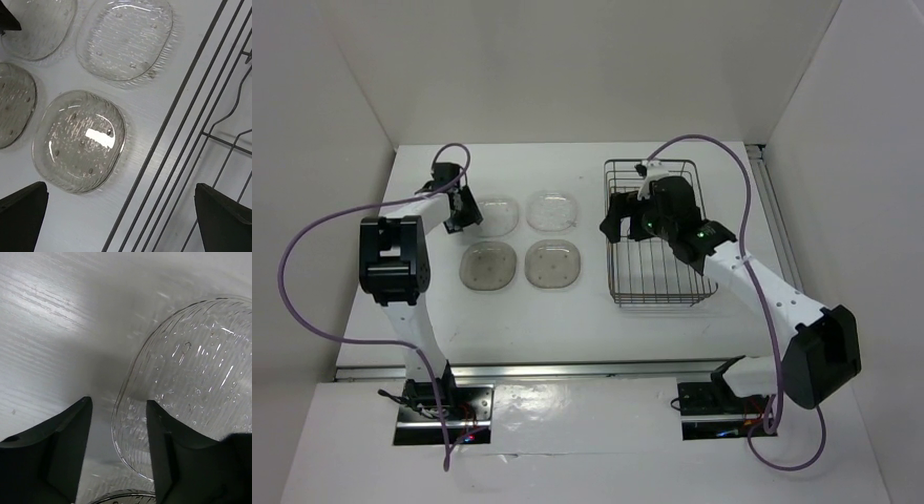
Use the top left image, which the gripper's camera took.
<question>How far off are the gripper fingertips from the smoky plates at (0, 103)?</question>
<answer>Right now, the smoky plates at (0, 103) is 387mm from the gripper tips.</answer>
